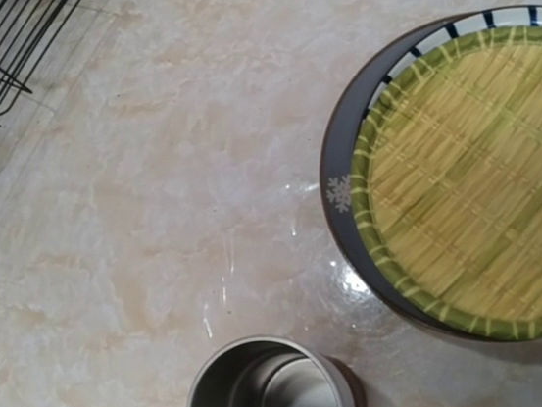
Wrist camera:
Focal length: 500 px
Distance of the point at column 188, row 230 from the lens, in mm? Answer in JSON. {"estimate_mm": 364}
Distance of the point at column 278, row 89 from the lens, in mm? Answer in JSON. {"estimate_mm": 376}
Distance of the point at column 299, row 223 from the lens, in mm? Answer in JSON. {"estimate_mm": 334}
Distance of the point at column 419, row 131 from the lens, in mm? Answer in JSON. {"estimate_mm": 283}
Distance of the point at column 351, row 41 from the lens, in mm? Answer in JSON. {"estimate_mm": 367}
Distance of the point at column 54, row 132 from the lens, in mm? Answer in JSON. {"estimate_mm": 459}
